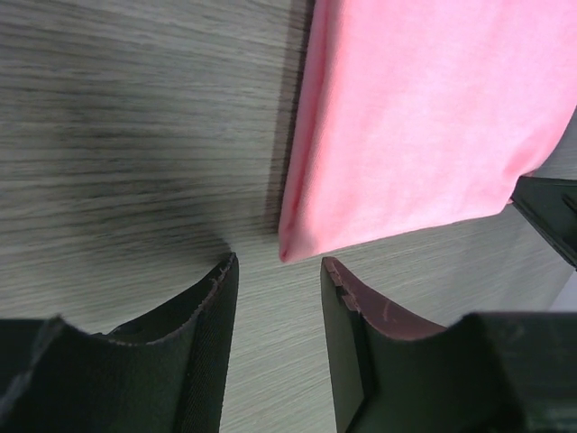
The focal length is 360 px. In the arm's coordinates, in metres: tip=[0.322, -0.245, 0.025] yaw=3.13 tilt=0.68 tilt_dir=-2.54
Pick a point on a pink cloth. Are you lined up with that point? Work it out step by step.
Pink cloth: at (435, 101)
Going straight down, the gripper lands at: (265, 247)
Error right in the image ≈ 0.085 m
Error up in the image ≈ 0.057 m
Image right, in the arm's axes = (cos(yaw), sin(yaw)) = (cos(3.13), sin(3.13)) = (-1.000, 0.012)
Image up, in the arm's axes = (-sin(yaw), cos(yaw)) = (-0.012, -1.000)
Move = error right × image right + error up × image up = 0.085 × (-1.000, 0.012) + 0.057 × (-0.012, -1.000) = (-0.086, -0.056) m
Target = tip + move = (0.322, -0.245) + (-0.086, -0.056) = (0.236, -0.301) m
Length of the move = √((-0.086)² + (-0.056)²) = 0.103 m
Lined up (within 0.02 m)? 0.103 ≥ 0.02, so no
